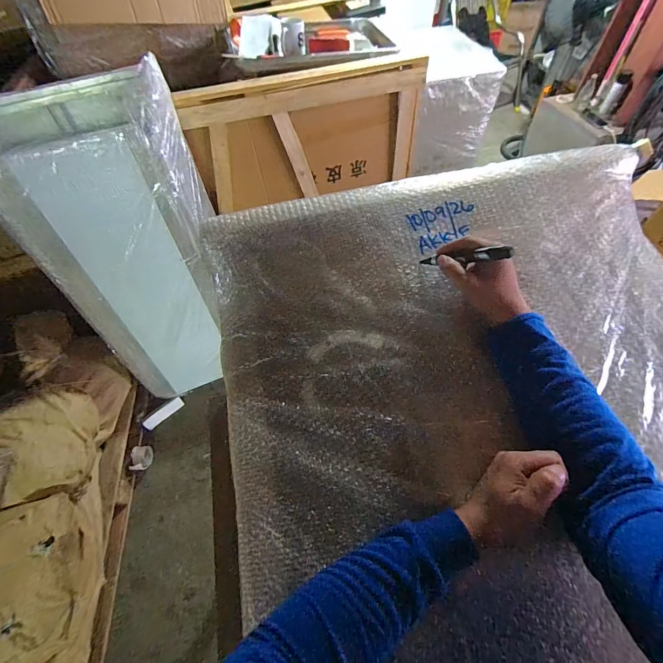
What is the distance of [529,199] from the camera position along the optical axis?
543 millimetres

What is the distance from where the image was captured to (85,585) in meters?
1.04

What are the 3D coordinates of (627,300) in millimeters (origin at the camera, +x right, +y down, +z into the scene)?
(443, -46, 507)

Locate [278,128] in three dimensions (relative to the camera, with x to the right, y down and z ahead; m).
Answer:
(-0.186, -0.710, 1.187)

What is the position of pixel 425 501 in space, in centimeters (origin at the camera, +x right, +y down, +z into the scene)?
(11.1, 20.1, 40.2)

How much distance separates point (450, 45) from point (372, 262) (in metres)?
2.12

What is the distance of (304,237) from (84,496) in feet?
4.08

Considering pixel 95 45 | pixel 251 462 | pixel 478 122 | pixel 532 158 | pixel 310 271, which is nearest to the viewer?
pixel 251 462

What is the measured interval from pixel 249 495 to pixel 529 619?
0.33 metres

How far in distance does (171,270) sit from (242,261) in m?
0.83

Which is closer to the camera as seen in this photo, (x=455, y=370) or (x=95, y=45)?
(x=455, y=370)

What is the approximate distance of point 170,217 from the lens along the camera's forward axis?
109.4cm

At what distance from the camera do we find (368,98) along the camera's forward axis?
1.20 metres

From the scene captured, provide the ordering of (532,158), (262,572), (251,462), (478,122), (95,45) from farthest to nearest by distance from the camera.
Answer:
(478,122)
(95,45)
(532,158)
(251,462)
(262,572)

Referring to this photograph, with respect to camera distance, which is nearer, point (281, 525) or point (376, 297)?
point (281, 525)

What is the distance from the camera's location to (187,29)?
3.920ft

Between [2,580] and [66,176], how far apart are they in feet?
3.70

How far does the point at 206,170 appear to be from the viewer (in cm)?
122.6

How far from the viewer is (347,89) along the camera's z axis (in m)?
1.15

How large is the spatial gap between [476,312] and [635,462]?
0.22 metres

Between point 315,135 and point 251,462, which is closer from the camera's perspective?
point 251,462

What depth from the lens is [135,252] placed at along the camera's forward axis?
113.6 centimetres

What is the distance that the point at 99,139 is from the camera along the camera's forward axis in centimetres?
91.4
